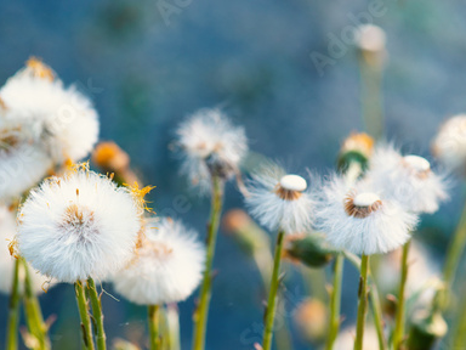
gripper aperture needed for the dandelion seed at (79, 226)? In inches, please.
1.5 inches
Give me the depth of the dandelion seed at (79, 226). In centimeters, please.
28.2 centimeters
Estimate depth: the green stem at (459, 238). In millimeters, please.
386 millimeters
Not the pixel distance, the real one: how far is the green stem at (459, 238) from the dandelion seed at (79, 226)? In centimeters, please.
17.7 centimeters
